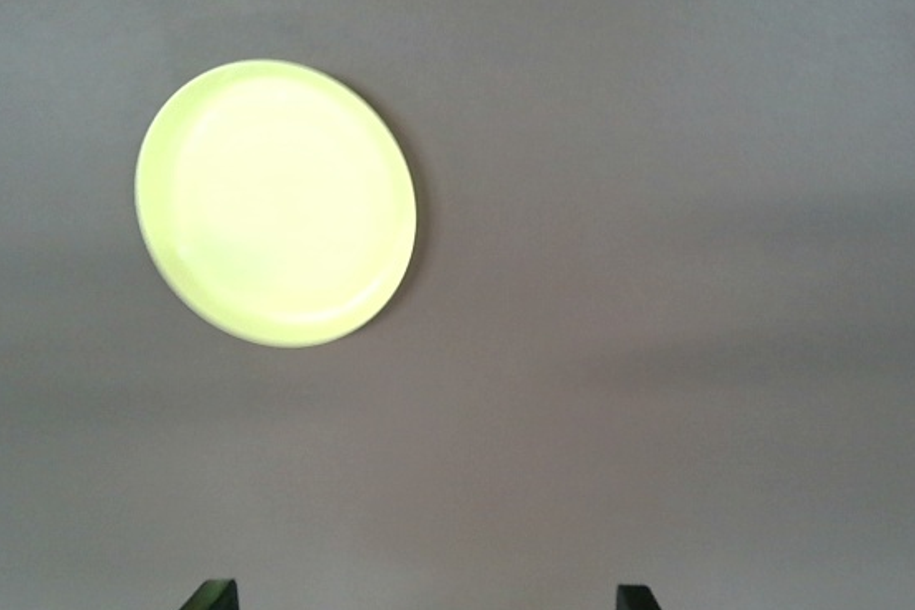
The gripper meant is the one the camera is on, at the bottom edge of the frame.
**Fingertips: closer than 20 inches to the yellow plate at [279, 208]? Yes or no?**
yes

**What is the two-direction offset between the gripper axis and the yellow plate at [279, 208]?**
left by 4.8 inches, then up by 5.3 inches

